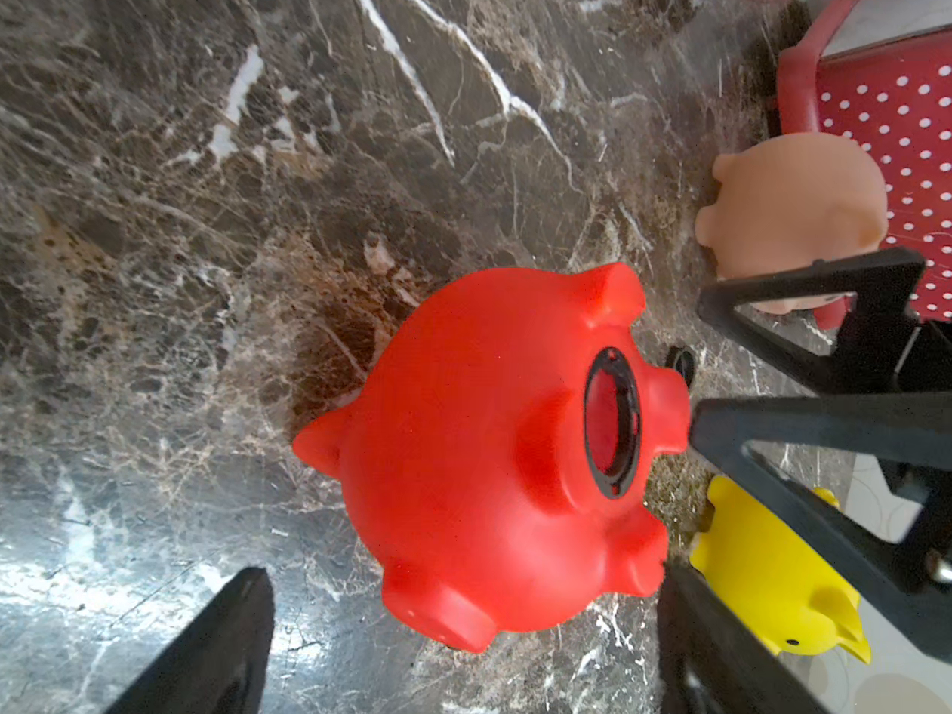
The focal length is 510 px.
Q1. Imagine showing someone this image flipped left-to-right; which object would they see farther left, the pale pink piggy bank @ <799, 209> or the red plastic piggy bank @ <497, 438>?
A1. the pale pink piggy bank

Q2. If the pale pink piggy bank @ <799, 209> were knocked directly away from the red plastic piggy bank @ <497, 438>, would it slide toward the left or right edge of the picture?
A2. right

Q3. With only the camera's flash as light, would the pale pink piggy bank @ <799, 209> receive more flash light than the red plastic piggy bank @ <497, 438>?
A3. no

